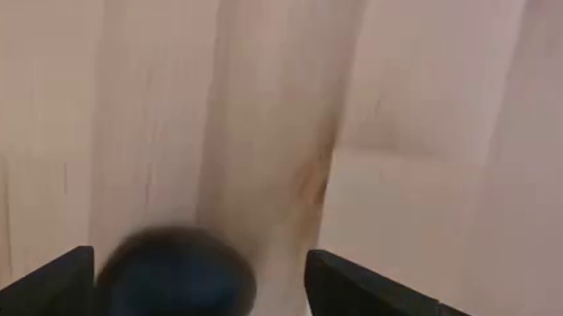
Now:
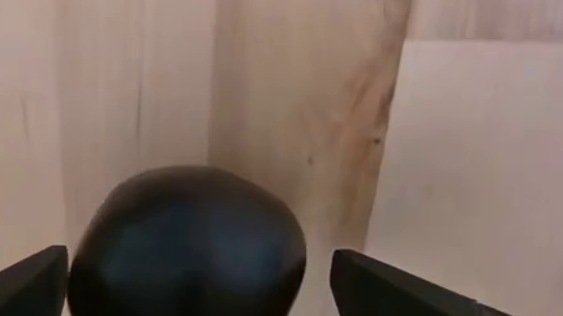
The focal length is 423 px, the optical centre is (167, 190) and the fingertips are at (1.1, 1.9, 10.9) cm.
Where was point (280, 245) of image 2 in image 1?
[238, 286]
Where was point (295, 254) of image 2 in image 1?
[247, 293]
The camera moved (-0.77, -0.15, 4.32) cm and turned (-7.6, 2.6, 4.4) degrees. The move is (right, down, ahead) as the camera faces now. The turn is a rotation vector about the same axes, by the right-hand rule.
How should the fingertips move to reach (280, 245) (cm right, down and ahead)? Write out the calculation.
Match in image 1: (238, 286)
Lens distortion: small
Corrected for the turn = (238, 286) rotated by (7.6, -2.6, -4.4) degrees = (222, 223)
Shift in x = 222 − 280 = -58 px
Pixels from centre = 222 − 167 = 55 px
Depth = (focal length × move right − pixels from centre × move ahead) ÷ shift = (423 × (-0.77) − 55 × 4.32) ÷ (-58) = (-325.71 − 237.6) ÷ (-58) = -563.31 ÷ (-58) = 9.7 cm
Right of the camera = (x − centre x) × depth ÷ focal length = (280 − 167) × 9.7 ÷ 423 = 2.6 cm
Down from the camera = (y − centre y) × depth ÷ focal length = (245 − 190) × 9.7 ÷ 423 = 1.3 cm
Offset = (right, down, depth) − fingertips = (2.6, 1.3, 9.7) − (1.1, 1.9, 10.9) = (1.5, -0.6, -1.2) cm
Between the fingers? yes
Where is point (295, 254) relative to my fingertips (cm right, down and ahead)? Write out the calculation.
Match in image 1: (247, 293)
Lens distortion: small
Corrected for the turn = (247, 293) rotated by (7.6, -2.6, -4.4) degrees = (231, 229)
Shift in x = 231 − 295 = -64 px
Pixels from centre = 231 − 167 = 64 px
Depth = (focal length × move right − pixels from centre × move ahead) ÷ shift = (423 × (-0.77) − 64 × 4.32) ÷ (-64) = (-325.71 − 276.48) ÷ (-64) = -602.19 ÷ (-64) = 9.4 cm
Right of the camera = (x − centre x) × depth ÷ focal length = (295 − 167) × 9.4 ÷ 423 = 2.8 cm
Down from the camera = (y − centre y) × depth ÷ focal length = (254 − 190) × 9.4 ÷ 423 = 1.4 cm
Offset = (right, down, depth) − fingertips = (2.8, 1.4, 9.4) − (1.1, 1.9, 10.9) = (1.7, -0.5, -1.5) cm
Between the fingers? yes
